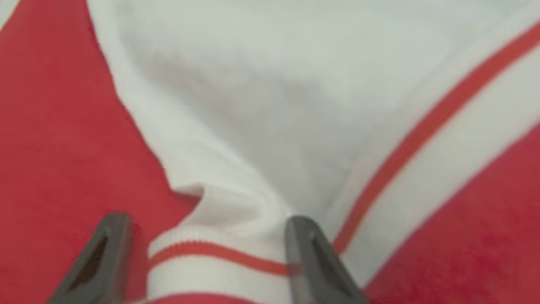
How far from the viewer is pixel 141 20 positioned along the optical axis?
133 millimetres

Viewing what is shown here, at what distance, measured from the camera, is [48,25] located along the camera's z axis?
0.14m

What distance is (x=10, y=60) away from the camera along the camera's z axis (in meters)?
0.14

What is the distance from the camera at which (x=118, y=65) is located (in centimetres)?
13.2
